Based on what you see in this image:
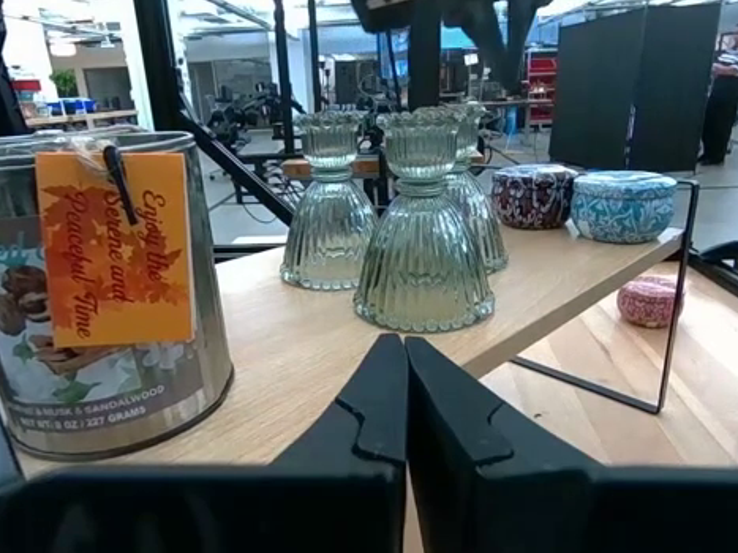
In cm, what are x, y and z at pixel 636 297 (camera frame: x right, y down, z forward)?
(28.3, 2.3, 54.8)

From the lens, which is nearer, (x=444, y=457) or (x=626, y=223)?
(x=444, y=457)

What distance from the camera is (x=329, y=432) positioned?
0.215ft

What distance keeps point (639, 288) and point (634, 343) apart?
2.58 inches

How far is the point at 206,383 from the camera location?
170 millimetres

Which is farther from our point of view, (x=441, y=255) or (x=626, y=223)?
(x=626, y=223)

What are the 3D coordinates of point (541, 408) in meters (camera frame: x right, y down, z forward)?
(0.141, 0.108, 0.424)

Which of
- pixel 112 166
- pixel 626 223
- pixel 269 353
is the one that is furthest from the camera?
pixel 626 223

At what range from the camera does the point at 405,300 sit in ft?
0.780

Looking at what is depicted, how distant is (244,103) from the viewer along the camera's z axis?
7.805ft

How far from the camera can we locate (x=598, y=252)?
0.325 m

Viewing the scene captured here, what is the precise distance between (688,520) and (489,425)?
33mm

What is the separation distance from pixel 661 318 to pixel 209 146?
628mm

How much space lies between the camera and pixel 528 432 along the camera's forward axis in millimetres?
67

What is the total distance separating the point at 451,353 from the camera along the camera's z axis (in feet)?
0.686

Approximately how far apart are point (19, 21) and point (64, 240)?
4184 mm

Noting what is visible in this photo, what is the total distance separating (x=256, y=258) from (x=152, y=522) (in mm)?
317

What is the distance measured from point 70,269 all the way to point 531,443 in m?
0.116

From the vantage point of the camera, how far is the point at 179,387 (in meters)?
0.160

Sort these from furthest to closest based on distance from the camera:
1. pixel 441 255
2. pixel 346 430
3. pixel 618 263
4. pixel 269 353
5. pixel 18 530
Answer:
pixel 618 263, pixel 441 255, pixel 269 353, pixel 346 430, pixel 18 530

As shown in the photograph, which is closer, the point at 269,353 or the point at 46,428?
the point at 46,428

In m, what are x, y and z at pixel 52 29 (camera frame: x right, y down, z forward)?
(-2.100, -1.643, 3.336)

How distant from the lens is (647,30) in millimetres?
2784
